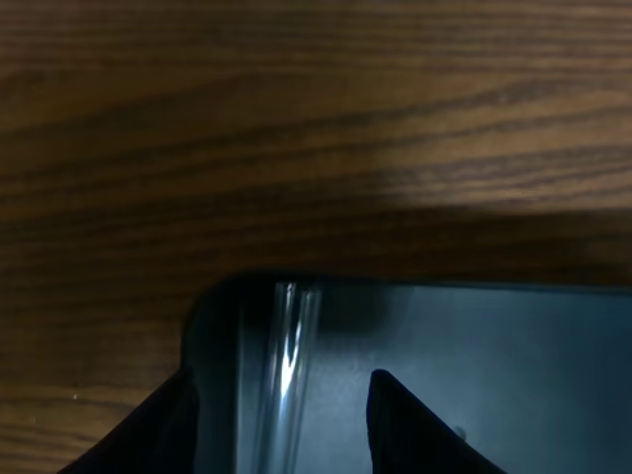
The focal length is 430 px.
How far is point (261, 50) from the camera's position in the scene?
156mm

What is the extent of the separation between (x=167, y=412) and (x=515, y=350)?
0.14 metres

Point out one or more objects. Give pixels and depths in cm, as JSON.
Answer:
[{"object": "test tube", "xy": [289, 328], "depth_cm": 16.0}]

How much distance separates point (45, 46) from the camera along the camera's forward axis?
0.15 metres

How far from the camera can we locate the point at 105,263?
15.7cm

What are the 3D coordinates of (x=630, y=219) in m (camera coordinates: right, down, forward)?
(0.115, -0.007, 0.165)

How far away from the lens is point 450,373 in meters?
0.16

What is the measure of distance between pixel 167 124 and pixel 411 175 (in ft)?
0.30

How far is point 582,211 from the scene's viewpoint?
164 mm

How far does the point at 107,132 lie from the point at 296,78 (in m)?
0.07

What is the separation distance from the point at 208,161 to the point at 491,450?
153 mm

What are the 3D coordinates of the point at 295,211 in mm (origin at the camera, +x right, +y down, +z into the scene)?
(-8, -10, 160)

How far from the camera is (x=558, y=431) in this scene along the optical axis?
0.17m

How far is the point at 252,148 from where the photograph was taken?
0.518 feet

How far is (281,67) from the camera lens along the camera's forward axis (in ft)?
0.52
